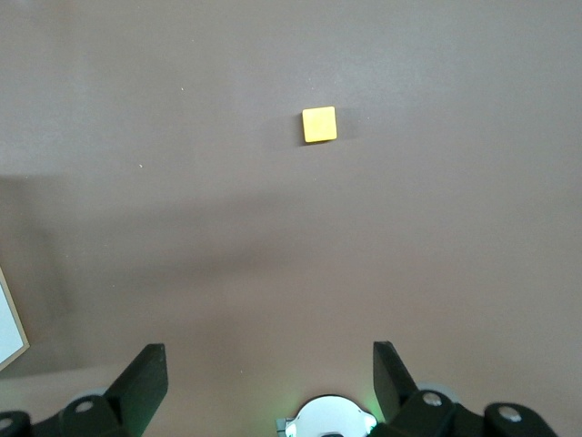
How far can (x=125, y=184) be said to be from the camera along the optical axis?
0.622m

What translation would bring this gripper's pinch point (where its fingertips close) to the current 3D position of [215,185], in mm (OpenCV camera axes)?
(-125, -121, 456)

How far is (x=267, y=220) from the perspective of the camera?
63.3 centimetres

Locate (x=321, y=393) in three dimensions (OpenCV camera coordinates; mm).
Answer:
(58, 356, 718)

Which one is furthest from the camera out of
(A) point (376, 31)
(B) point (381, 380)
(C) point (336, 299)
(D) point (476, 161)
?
(C) point (336, 299)

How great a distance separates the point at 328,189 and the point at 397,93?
0.641ft

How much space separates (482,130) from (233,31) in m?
0.443

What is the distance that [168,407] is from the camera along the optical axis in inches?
28.82

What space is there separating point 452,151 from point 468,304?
0.292 metres

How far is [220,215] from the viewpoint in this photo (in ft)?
2.075

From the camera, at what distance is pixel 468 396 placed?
0.713 meters

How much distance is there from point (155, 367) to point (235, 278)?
52.7 cm

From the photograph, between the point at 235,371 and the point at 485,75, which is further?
the point at 235,371

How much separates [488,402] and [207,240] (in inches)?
25.82

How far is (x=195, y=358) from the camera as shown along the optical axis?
703 millimetres

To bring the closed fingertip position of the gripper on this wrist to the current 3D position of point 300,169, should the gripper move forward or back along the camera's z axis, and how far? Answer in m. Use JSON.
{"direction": "forward", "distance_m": 0.447}

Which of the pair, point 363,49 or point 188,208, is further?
point 188,208

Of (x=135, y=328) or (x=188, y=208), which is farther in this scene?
(x=135, y=328)

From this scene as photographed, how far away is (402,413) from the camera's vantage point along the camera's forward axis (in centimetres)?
10.0

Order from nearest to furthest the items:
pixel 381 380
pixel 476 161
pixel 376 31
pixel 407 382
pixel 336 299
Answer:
pixel 407 382
pixel 381 380
pixel 376 31
pixel 476 161
pixel 336 299

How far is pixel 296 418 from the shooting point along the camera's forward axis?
71.4 cm

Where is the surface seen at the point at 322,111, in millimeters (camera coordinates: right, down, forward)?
(45, -169, 550)

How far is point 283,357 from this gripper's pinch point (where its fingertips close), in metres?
0.576

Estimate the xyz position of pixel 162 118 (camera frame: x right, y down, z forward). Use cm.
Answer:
(-22.2, -17.1, 59.4)

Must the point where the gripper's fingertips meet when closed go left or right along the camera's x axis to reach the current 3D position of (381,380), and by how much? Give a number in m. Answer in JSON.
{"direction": "right", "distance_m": 0.046}

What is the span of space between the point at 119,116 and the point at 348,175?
40.4cm

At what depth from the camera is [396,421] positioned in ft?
0.308
